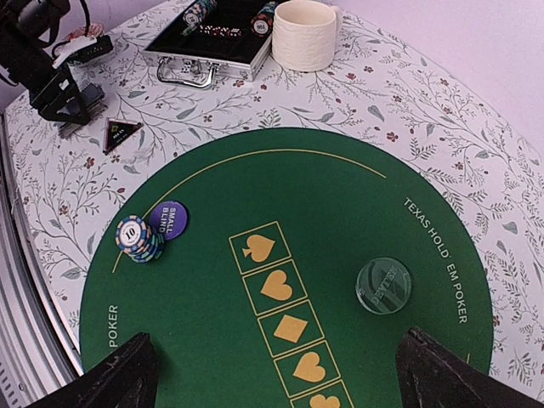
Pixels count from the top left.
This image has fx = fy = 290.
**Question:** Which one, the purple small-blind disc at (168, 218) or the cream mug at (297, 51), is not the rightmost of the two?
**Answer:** The purple small-blind disc

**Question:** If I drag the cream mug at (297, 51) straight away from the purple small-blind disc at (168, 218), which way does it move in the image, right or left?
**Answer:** Right

